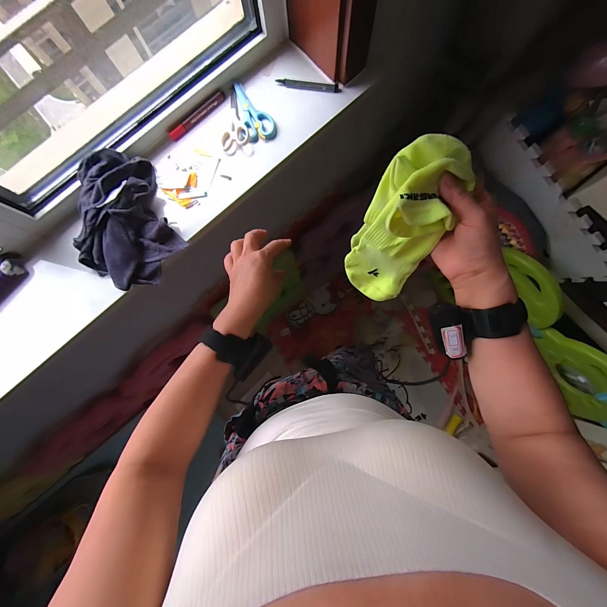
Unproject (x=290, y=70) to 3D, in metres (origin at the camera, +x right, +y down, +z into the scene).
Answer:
(-0.025, -0.448, 0.514)

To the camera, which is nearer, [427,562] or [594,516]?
[427,562]

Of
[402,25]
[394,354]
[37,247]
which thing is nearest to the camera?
[37,247]

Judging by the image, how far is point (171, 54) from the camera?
0.56 m

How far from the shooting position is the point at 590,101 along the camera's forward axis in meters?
0.66

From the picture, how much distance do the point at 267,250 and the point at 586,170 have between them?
92.3 centimetres

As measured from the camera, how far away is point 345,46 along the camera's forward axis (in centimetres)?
42.8

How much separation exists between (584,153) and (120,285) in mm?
1141

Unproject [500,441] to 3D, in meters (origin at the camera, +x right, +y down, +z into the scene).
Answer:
(0.235, 0.164, 0.318)

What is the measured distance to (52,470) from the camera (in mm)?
956

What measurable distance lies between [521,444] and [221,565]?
321mm

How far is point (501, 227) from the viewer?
821mm

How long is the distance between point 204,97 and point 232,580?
0.65 m

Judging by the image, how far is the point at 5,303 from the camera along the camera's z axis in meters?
0.48

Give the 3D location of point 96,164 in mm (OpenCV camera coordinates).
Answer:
(-338, -227, 435)

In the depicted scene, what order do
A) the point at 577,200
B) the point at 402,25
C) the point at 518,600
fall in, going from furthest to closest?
the point at 577,200 > the point at 402,25 > the point at 518,600

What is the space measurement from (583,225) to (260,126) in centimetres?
89.2

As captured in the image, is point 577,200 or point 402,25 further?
point 577,200

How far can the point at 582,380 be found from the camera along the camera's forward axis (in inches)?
37.05

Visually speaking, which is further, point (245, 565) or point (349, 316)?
point (349, 316)

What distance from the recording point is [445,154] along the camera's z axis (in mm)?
273

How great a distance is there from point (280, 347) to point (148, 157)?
103.4 centimetres

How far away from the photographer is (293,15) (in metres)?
0.46
